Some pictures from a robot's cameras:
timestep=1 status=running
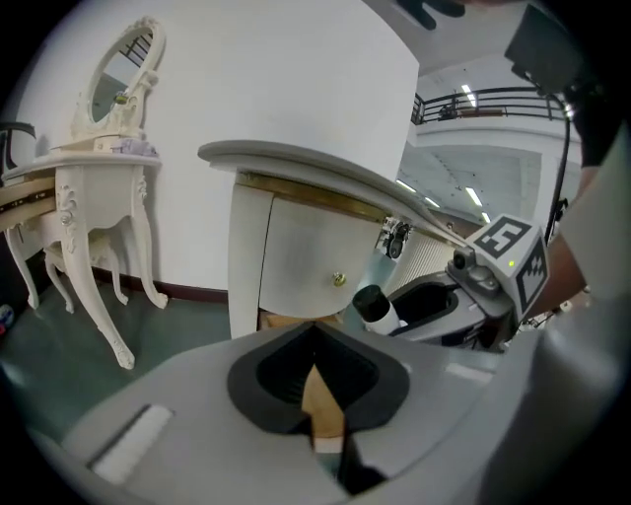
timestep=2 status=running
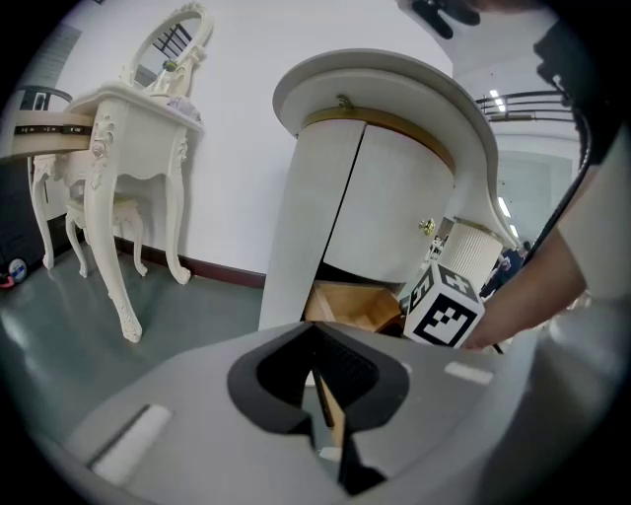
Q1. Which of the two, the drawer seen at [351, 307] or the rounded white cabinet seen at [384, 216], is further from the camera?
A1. drawer

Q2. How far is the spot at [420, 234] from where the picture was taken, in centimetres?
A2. 21.3

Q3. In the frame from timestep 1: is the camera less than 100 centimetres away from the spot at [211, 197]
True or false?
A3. true

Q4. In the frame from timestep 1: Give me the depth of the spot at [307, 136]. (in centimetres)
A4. 59.1

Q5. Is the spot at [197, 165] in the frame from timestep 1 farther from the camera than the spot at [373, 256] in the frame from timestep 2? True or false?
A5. true

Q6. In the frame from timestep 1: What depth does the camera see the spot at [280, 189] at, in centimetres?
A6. 21.0

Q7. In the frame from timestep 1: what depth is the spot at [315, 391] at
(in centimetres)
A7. 31.6

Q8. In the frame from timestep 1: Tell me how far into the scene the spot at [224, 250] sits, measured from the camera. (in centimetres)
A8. 69.0

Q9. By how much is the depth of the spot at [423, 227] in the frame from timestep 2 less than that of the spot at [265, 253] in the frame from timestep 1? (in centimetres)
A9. 5.3

